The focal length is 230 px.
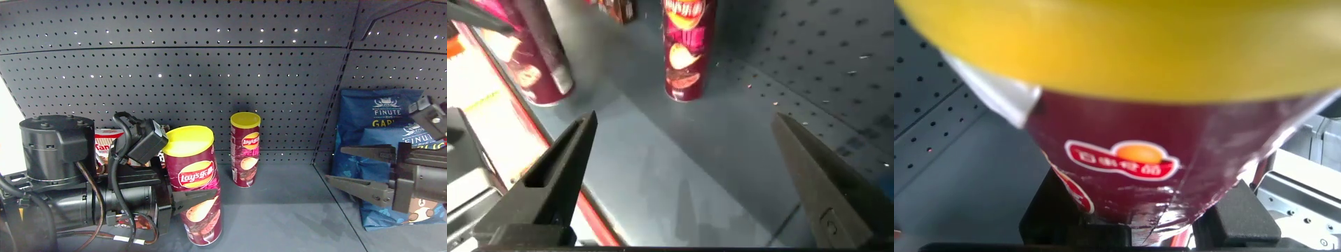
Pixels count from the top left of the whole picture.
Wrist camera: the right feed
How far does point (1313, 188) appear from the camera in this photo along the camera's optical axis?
41.7 centimetres

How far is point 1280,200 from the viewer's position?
17.24 inches

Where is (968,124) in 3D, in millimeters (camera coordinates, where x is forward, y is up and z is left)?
(298, 8, 194)

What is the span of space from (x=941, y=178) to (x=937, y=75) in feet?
0.381

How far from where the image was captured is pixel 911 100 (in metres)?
0.239

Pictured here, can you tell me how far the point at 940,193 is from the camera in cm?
25.3

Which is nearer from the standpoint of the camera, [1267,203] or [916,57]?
[916,57]

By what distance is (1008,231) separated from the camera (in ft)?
0.777

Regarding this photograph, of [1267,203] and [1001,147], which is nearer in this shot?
[1001,147]

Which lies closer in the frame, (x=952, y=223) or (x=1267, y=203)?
(x=952, y=223)

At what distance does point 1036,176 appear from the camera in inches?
10.50

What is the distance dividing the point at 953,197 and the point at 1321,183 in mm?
588

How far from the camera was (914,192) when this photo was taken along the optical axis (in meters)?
0.252

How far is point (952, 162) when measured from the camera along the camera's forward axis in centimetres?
27.2

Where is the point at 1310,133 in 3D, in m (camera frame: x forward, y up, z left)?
(0.490, -0.008, -0.424)

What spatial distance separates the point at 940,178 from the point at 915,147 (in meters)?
0.044

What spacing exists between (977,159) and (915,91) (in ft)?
0.312

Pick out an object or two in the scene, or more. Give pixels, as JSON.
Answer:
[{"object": "can", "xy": [1173, 147]}]
